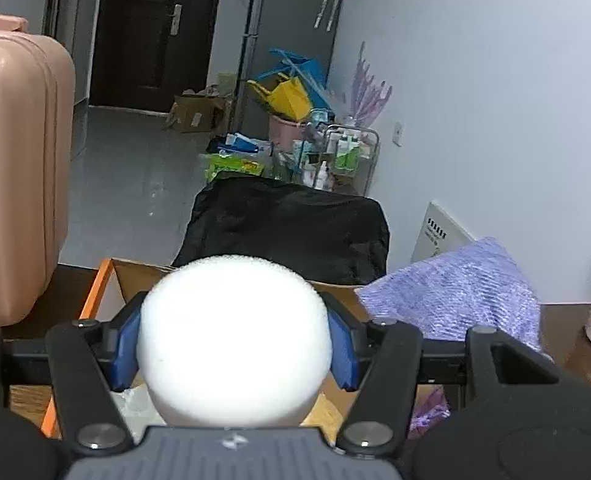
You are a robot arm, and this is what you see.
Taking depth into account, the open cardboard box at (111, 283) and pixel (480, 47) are 50.3 inches apart.
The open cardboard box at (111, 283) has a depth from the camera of 13.1 inches.
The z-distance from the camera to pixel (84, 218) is 86.9 inches.
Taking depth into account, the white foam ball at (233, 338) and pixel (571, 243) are 38.1 inches apart.
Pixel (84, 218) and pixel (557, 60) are 86.3 inches apart.
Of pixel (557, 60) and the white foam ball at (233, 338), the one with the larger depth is pixel (557, 60).
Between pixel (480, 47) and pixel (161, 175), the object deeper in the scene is pixel (161, 175).
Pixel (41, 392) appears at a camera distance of 11.3 inches.
